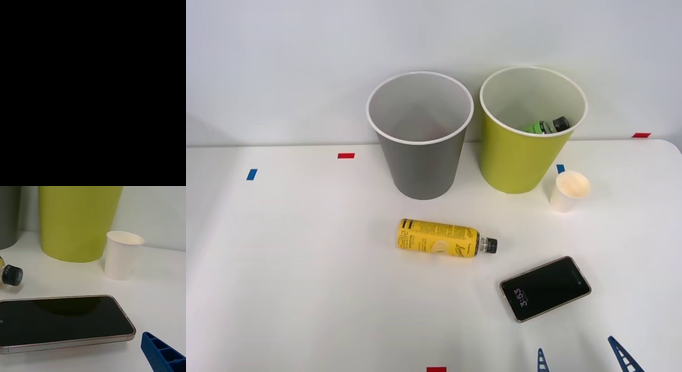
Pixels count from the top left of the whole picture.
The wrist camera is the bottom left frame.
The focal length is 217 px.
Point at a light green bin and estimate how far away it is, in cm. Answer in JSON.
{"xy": [80, 199], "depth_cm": 41.4}
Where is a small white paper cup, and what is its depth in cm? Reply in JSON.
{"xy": [122, 254], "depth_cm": 40.1}
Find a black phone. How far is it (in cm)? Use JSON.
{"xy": [63, 321], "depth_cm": 25.7}
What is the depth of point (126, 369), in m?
0.253
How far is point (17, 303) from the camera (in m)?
0.277
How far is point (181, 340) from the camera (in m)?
0.304
